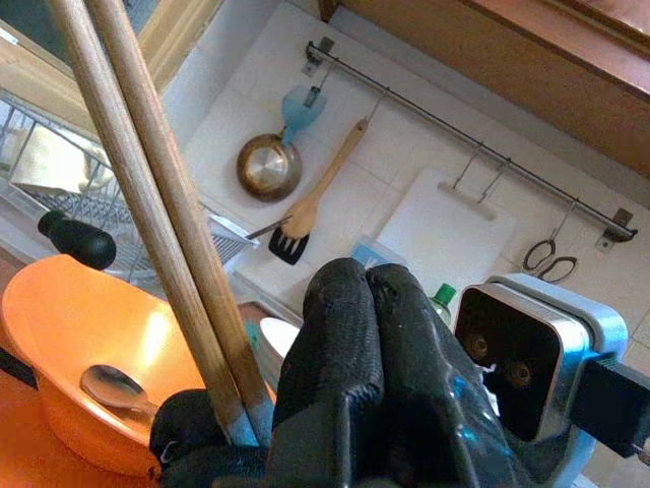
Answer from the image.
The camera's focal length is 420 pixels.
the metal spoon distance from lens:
0.274 m
